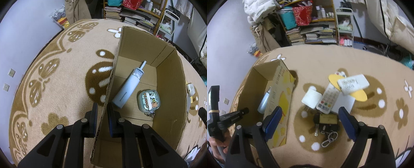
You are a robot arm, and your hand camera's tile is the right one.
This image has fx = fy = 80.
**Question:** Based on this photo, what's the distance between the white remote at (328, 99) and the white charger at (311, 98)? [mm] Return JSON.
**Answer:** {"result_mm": 49}

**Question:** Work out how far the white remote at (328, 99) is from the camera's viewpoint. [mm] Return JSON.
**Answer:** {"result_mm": 221}

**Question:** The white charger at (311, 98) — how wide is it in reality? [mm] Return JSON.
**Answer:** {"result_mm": 46}

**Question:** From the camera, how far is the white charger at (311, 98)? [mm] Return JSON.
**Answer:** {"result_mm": 229}

